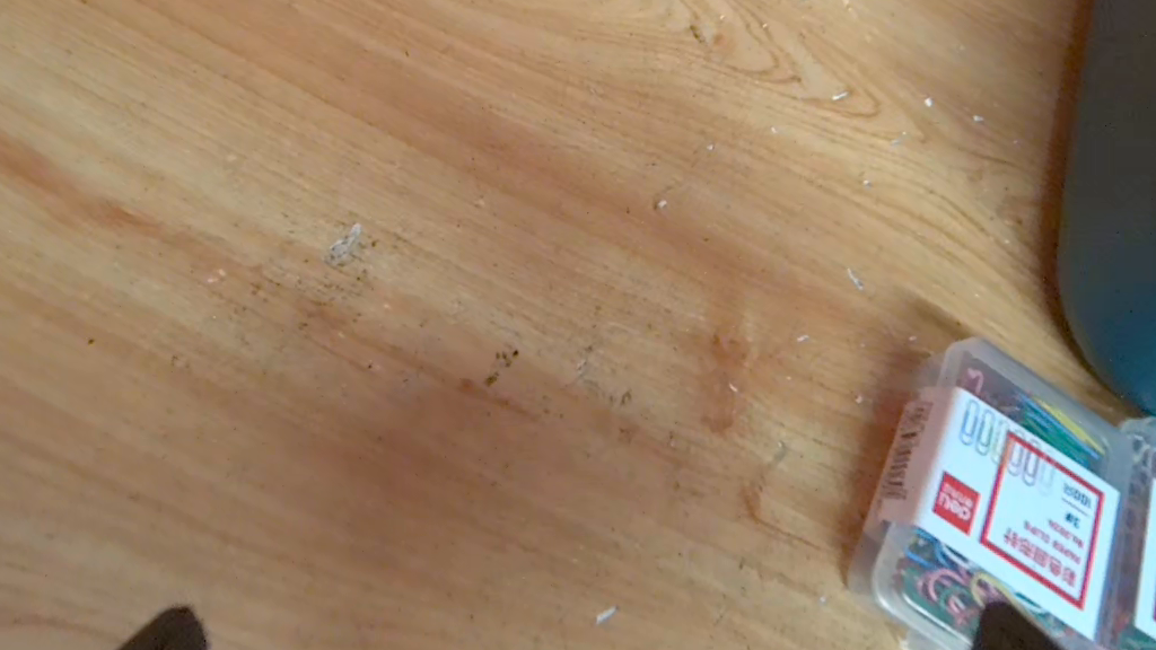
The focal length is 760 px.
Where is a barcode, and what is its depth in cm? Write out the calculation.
Position in the image: (924, 404)
Opposite edges: (890, 501), (920, 398)
Span in the image = √((920 - 890)² + (501 - 398)²) = 107 px
True span ≈ 2.6 cm
Depth = focal length × true span / span in the image = 760 × 2.6 / 107 = 18.5 cm
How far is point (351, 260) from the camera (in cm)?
19.2
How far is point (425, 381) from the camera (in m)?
0.185
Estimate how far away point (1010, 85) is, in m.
0.264
